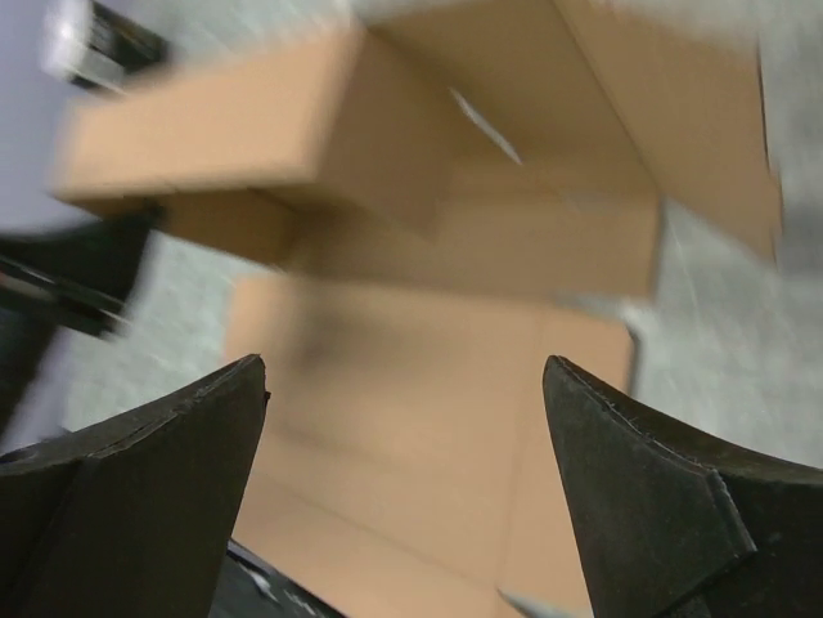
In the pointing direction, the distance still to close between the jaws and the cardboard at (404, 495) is four centimetres.
